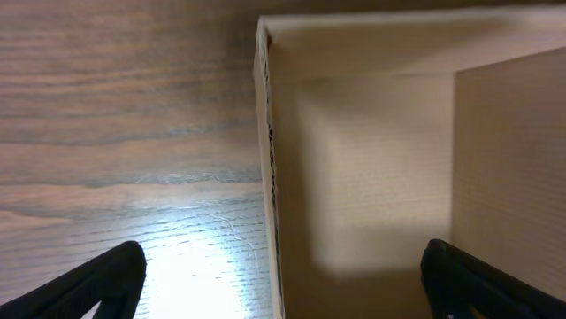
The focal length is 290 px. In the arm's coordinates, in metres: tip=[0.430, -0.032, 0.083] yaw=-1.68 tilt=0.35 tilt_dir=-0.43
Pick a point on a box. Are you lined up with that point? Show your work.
Box: pixel (411, 98)
Spot straight below the gripper: (264, 198)
Gap right in the picture ~ 0.097 m
Gap up in the picture ~ 0.065 m
Picture right, in the arm's axes = (cos(yaw), sin(yaw)) = (cos(-1.68), sin(-1.68)) = (-0.109, -0.994)
Picture up, in the arm's axes = (-sin(yaw), cos(yaw)) = (0.994, -0.109)
Move = gap right * picture right + gap up * picture up = 0.097 * (-0.109, -0.994) + 0.065 * (0.994, -0.109) = (0.054, -0.104) m
Target = tip + move = (0.430, -0.032) + (0.054, -0.104) = (0.484, -0.136) m
Length of the move = sqrt(0.054**2 + (-0.104)**2) = 0.117 m
Lined up (within 0.02 m)? 0.117 >= 0.02, so no
